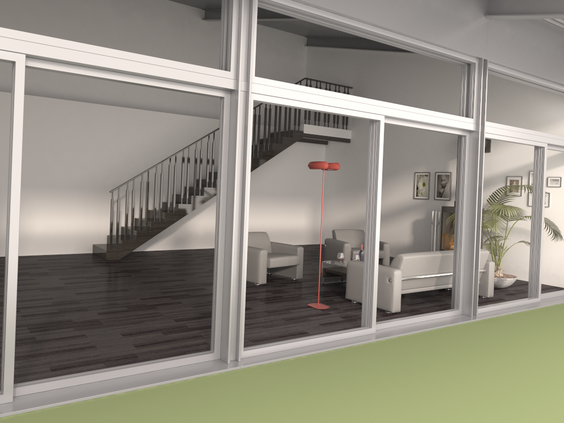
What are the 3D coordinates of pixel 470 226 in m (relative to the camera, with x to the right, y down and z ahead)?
(2.25, 0.41, 5.81)

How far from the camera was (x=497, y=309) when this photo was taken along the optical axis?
6168 millimetres

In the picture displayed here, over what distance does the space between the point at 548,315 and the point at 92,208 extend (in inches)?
320

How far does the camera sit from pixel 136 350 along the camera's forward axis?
4.21 metres

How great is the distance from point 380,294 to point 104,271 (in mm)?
4476

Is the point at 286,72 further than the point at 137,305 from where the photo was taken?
Yes

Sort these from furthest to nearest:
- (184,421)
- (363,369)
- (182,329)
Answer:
(182,329) > (363,369) > (184,421)

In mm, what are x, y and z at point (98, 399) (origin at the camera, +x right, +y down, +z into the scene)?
(-1211, 1365, 3218)

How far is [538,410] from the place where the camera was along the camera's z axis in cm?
332

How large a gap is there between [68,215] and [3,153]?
1603mm

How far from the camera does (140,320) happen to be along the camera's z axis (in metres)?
5.13

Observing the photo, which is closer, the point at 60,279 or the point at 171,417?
the point at 171,417

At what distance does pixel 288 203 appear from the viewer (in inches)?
494

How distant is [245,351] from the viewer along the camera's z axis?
406 cm

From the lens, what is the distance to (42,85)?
10131mm

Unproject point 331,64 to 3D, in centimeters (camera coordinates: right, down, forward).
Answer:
(133, -343, 1307)

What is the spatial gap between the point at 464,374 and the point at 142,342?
2777mm

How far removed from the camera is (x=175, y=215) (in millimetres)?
9770

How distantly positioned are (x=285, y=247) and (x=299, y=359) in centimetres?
381

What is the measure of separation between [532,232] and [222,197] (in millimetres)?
4932

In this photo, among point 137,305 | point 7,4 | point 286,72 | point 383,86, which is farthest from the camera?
point 286,72

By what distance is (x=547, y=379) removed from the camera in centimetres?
390

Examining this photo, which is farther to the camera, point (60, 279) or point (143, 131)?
point (143, 131)
